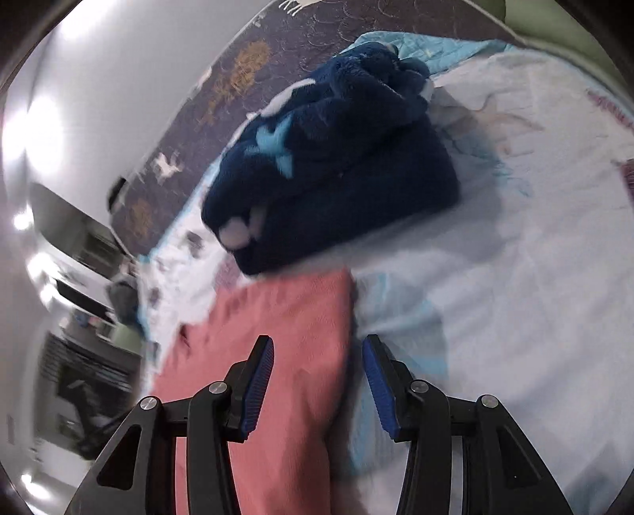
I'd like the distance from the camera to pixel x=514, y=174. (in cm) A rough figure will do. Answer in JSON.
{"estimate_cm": 11}
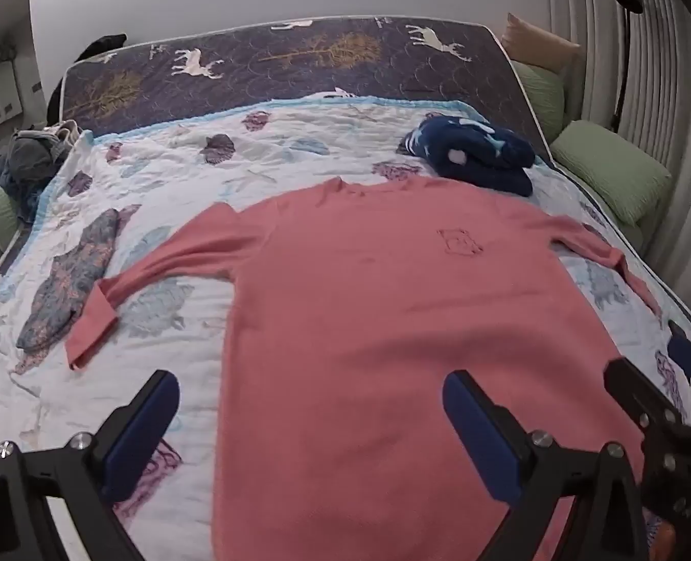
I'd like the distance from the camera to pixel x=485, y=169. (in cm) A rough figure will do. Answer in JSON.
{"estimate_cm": 46}
